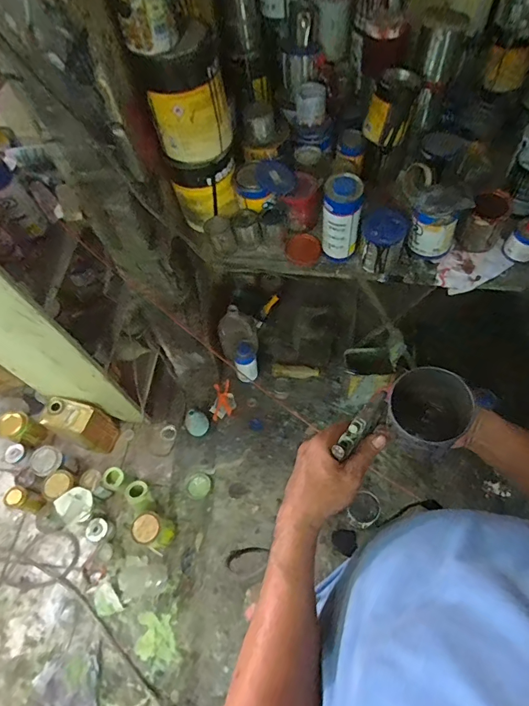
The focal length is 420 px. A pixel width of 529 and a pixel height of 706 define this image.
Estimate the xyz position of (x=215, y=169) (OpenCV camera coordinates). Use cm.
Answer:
(-10.8, -41.6, 98.3)

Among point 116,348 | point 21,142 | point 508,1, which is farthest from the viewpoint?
point 116,348

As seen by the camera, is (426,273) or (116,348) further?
(116,348)

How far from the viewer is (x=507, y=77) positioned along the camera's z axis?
1.043m

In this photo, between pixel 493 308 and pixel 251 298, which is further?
pixel 251 298

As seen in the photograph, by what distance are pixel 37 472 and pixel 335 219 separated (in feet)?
4.263

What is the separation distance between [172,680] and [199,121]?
1.502 metres

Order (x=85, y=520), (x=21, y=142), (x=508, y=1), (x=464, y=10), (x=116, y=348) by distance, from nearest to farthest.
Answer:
(x=508, y=1), (x=464, y=10), (x=21, y=142), (x=85, y=520), (x=116, y=348)

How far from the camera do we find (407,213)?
94.4 cm

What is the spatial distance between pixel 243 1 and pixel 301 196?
0.417 m

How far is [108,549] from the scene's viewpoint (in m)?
1.362

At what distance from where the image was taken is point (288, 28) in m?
1.009

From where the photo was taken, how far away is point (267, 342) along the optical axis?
1.705 meters

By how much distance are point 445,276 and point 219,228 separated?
57.0cm

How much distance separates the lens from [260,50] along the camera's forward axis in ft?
3.290

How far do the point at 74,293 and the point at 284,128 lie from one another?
2.724ft

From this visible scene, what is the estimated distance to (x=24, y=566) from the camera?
1.422 m

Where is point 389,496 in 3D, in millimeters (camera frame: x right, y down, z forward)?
(446, 512, 1425)

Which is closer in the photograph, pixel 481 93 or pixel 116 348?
pixel 481 93

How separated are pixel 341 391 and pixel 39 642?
1283mm

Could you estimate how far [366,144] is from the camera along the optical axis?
1040 millimetres

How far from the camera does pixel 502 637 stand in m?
0.213

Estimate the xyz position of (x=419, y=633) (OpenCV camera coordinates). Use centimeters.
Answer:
(10.0, 18.1, 25.3)
